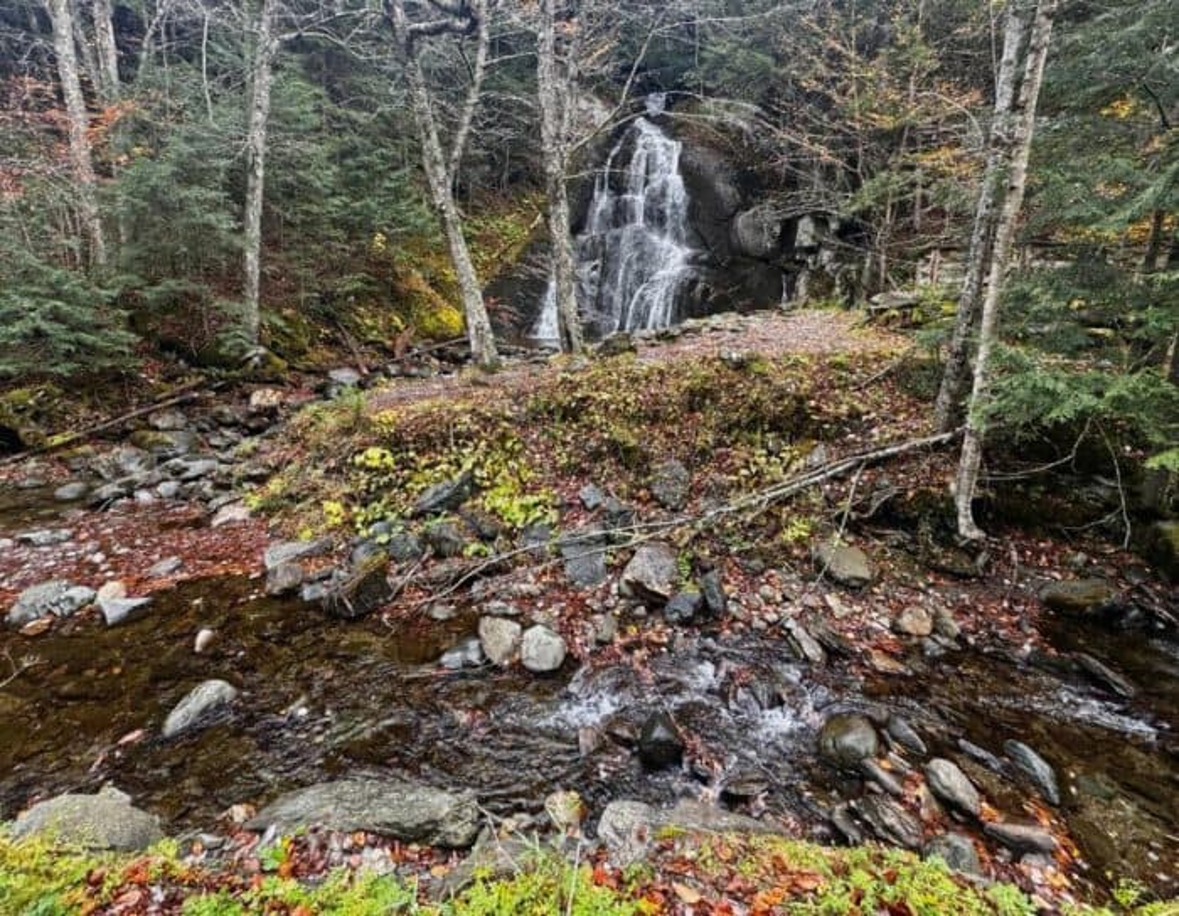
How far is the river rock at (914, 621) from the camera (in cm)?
482.8
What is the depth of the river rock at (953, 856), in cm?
288.9
